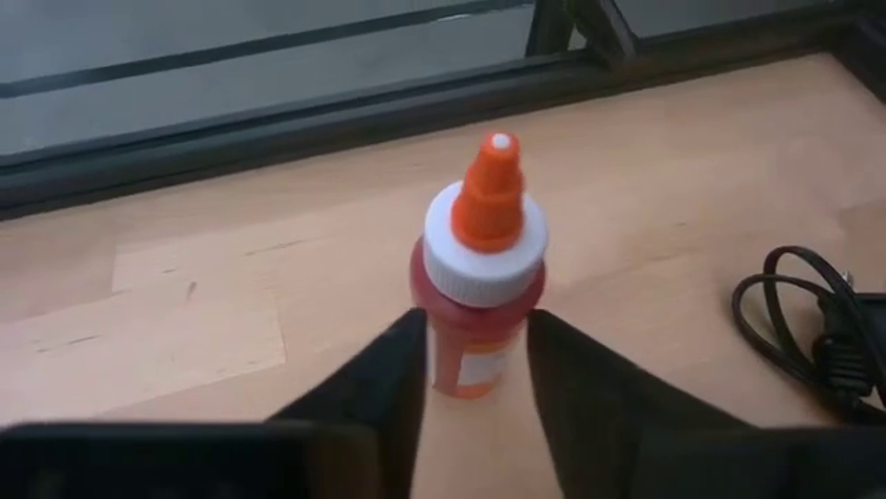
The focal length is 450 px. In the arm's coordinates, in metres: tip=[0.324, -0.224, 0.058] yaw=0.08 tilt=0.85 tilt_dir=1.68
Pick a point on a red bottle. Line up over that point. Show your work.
Red bottle: at (478, 251)
Where the gripper would land: (485, 325)
Gap right in the picture: about -0.002 m
Gap up in the picture: about 0.007 m
Picture right, in the arm's axes = (cos(yaw), sin(yaw)) = (cos(0.08), sin(0.08)) = (0.997, 0.080)
Picture up, in the arm's axes = (-sin(yaw), cos(yaw)) = (-0.080, 0.997)
Move = gap right * picture right + gap up * picture up = -0.002 * (0.997, 0.080) + 0.007 * (-0.080, 0.997) = (-0.003, 0.007) m
Goal = tip + move = (0.324, -0.224) + (-0.003, 0.007) = (0.321, -0.217) m
Length of the move = sqrt((-0.003)^2 + 0.007^2) = 0.008 m
Lined up to begin with (within 0.02 m)? 0.008 < 0.02, so yes
